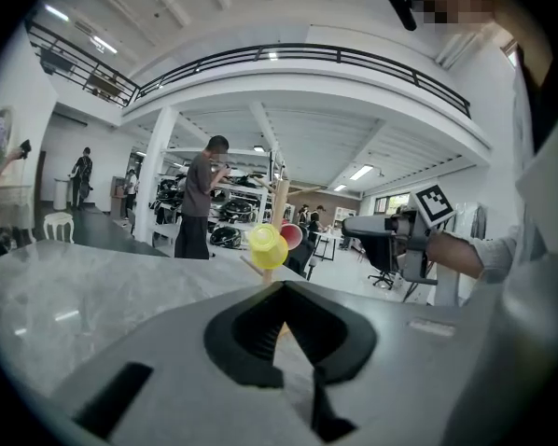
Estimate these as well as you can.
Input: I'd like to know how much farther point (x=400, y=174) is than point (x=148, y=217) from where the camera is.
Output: 1.04 meters
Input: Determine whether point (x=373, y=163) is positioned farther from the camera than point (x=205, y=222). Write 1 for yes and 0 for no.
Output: 1
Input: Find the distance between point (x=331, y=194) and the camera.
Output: 4.41 meters
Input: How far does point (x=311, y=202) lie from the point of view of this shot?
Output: 4.54 meters
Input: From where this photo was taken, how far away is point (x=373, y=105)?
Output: 1.10 meters
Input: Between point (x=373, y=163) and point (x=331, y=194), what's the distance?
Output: 1.70 meters
